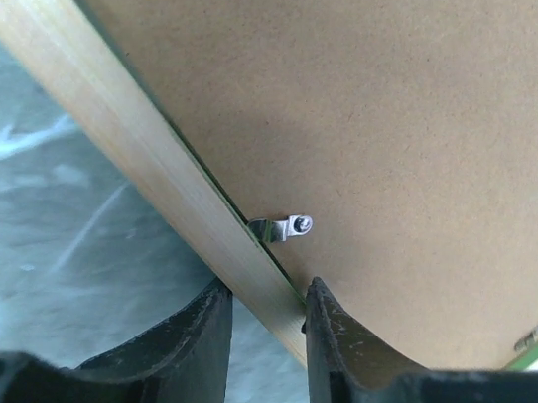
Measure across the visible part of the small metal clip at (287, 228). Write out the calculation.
Real span ≈ 2.0 cm
Edge pixels: (252, 231), (312, 226)
Span in the image = √((312 − 252)² + (231 − 226)²) = 60 px
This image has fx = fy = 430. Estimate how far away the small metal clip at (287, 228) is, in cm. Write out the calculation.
Distance = focal length × real span ÷ span in the image = 430 × 2.0 ÷ 60 = 14.3 cm
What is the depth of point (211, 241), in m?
0.12
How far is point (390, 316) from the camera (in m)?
0.18
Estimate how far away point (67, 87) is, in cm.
9.4
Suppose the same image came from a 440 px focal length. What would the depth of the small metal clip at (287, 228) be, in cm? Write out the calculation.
Distance = focal length × real span ÷ span in the image = 440 × 2.0 ÷ 60 = 14.7 cm
